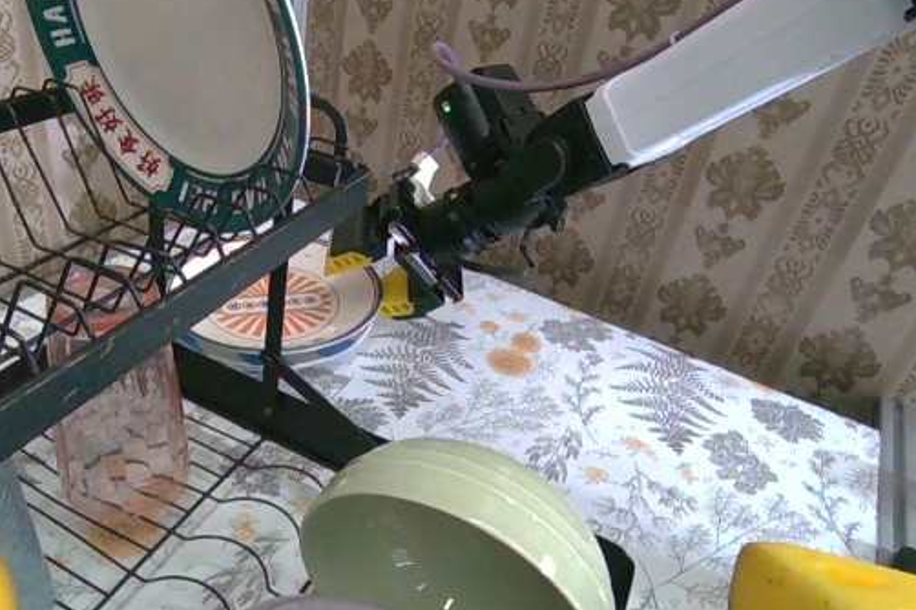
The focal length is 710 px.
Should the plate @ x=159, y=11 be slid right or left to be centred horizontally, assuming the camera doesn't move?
right
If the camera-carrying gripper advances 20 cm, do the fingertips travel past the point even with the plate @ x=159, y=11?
no
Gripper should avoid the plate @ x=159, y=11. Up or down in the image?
down
